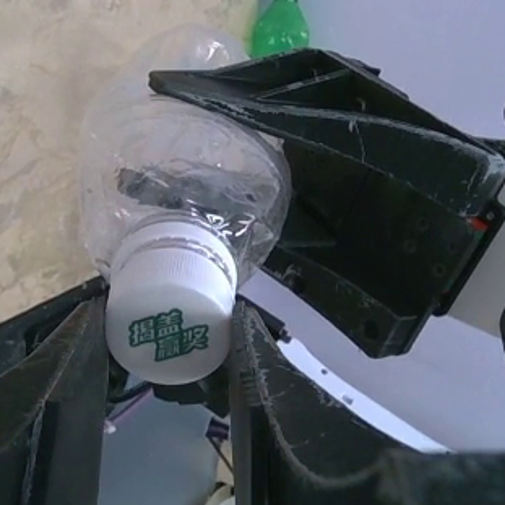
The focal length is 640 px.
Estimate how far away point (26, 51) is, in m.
0.407
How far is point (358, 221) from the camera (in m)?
0.254
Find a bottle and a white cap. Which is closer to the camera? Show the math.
Bottle: at (182, 187), depth ≈ 16.9 cm
White cap: at (176, 271), depth ≈ 13.6 cm
Depths: 13.6 < 16.9
Closer: white cap
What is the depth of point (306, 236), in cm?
25.3
